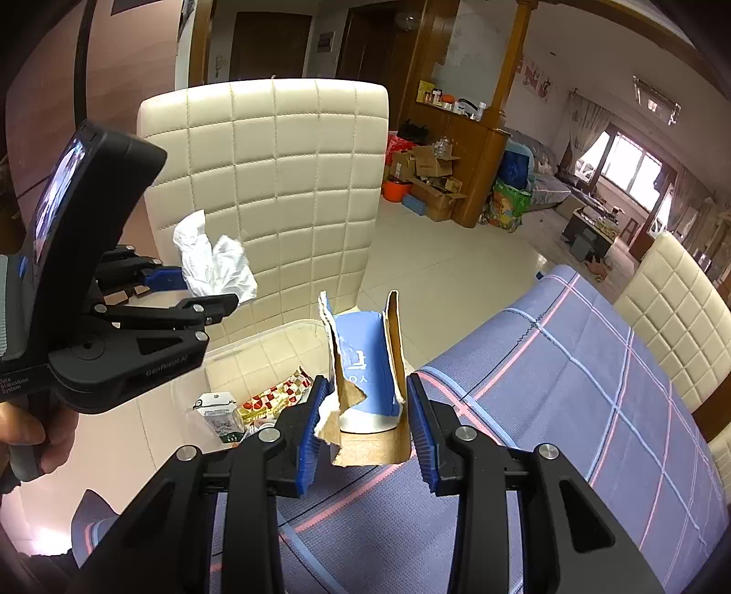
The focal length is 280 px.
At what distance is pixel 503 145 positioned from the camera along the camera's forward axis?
167.9cm

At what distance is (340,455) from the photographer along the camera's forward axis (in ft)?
0.357

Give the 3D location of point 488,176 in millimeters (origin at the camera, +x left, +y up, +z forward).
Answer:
(-972, 1063, 1874)

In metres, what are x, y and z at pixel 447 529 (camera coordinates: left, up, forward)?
(-0.057, -0.151, 0.146)

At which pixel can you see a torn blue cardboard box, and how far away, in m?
[365,365], 0.130 m

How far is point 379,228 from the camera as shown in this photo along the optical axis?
1901 millimetres

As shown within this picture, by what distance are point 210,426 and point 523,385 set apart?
0.436m

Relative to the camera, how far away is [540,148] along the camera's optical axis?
350.8 centimetres

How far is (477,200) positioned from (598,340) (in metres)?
2.050

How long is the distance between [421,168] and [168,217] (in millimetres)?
2081

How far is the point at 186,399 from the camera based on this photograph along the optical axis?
33.6cm

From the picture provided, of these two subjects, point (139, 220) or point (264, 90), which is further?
point (139, 220)

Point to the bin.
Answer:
[256,338]

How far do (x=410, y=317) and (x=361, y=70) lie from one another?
10.297ft

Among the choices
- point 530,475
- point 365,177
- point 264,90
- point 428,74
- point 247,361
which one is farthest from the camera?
point 428,74

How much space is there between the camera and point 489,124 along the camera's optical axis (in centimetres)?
162.7

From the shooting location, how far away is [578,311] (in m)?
0.348

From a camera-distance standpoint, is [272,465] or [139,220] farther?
[139,220]

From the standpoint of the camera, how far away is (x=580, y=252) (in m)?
2.342
